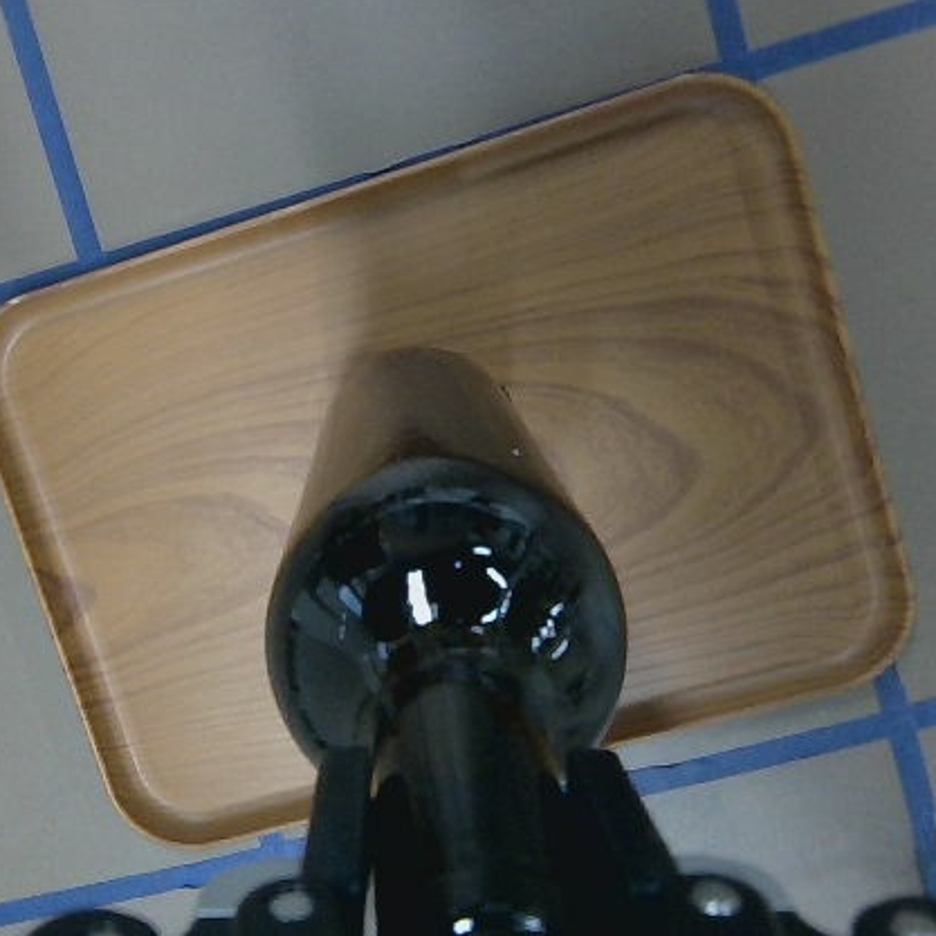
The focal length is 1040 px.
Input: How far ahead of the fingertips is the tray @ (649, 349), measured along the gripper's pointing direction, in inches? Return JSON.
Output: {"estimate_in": 8.7}
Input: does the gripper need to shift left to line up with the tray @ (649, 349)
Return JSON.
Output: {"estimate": false}
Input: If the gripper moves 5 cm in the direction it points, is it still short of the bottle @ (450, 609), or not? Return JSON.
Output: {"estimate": false}
